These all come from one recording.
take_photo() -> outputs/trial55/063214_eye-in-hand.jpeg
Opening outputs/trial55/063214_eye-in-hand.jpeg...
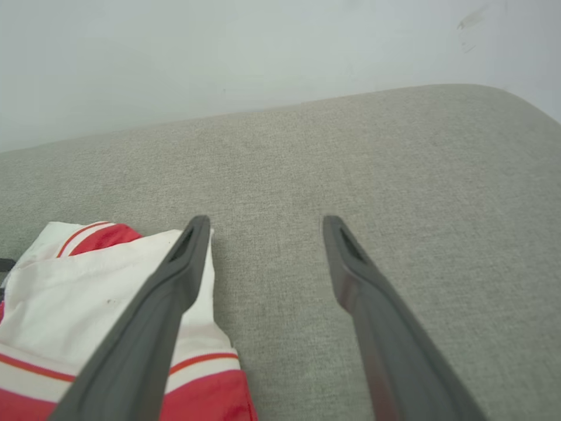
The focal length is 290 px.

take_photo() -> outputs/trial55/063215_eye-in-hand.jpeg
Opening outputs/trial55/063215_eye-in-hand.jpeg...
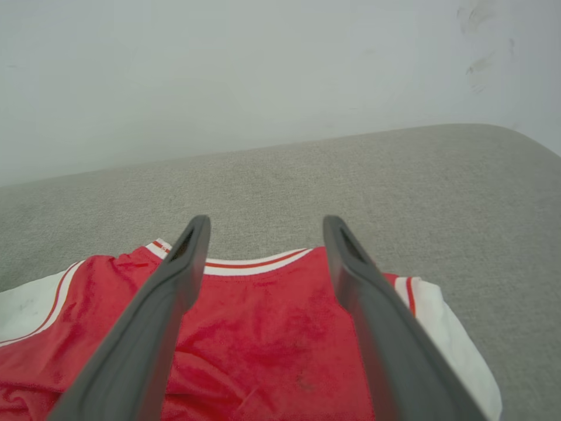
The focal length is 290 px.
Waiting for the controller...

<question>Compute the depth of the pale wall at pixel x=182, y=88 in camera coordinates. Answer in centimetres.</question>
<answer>about 52 cm</answer>
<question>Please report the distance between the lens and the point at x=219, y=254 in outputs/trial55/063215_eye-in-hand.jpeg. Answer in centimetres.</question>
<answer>about 26 cm</answer>
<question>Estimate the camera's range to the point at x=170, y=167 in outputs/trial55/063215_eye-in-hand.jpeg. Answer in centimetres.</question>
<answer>about 41 cm</answer>
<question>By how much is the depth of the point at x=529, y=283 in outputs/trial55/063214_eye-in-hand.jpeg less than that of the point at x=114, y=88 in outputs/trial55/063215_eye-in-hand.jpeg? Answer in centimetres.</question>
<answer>33 cm</answer>
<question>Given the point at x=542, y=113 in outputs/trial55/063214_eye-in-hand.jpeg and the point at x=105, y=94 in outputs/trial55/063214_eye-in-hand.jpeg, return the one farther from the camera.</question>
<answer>the point at x=105, y=94 in outputs/trial55/063214_eye-in-hand.jpeg</answer>
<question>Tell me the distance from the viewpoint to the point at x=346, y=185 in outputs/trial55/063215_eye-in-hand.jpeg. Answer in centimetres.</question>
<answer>about 32 cm</answer>
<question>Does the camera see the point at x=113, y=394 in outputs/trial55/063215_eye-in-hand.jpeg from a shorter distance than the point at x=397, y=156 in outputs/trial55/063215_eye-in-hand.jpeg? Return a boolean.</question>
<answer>true</answer>
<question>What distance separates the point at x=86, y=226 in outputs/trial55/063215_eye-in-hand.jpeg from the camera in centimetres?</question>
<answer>about 32 cm</answer>
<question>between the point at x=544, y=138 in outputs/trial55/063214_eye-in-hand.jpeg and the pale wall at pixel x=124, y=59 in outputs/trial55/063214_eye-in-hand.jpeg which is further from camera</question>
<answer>the pale wall at pixel x=124, y=59 in outputs/trial55/063214_eye-in-hand.jpeg</answer>
